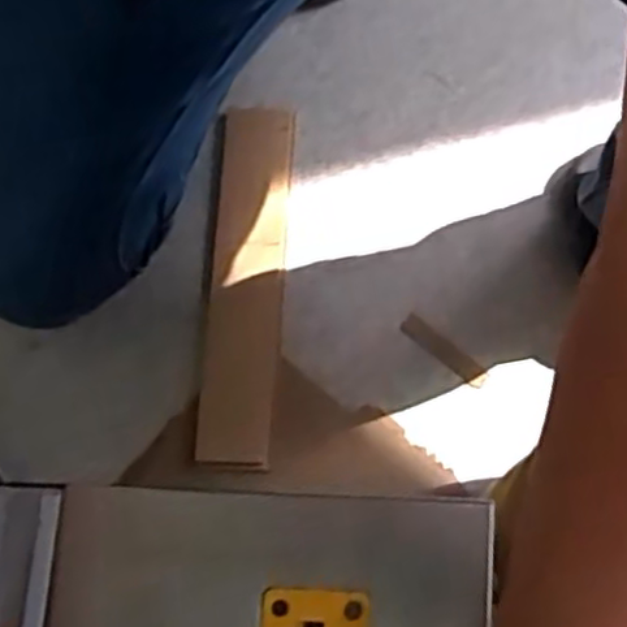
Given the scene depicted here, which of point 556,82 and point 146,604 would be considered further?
point 556,82

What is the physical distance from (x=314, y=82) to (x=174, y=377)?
28.8 cm

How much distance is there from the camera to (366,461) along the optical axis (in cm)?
71.1

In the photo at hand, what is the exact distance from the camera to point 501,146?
778 millimetres

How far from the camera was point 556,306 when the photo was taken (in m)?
0.70

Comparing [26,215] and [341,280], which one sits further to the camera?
[341,280]

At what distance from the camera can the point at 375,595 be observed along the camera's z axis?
409 millimetres

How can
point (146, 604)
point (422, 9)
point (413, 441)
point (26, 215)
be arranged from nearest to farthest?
point (146, 604), point (26, 215), point (413, 441), point (422, 9)

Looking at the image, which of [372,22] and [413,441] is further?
[372,22]

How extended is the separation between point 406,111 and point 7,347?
396 mm

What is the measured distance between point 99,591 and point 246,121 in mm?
484

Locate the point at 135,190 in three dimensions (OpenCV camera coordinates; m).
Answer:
(-0.119, -0.084, 0.645)

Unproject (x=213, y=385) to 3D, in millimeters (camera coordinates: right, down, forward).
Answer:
(-77, 59, 736)

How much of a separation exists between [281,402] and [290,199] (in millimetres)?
177

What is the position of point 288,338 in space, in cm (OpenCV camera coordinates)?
(-1.8, 2.2, 75.0)

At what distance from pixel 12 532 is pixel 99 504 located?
0.142 ft

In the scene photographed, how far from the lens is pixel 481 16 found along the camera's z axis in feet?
2.64

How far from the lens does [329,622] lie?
16.08 inches

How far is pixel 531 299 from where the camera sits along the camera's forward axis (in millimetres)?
707

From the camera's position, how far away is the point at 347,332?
2.445 feet

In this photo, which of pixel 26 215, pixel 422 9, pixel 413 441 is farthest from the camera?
pixel 422 9

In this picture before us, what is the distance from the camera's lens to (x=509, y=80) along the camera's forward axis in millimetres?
788

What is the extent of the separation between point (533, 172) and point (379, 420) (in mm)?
262
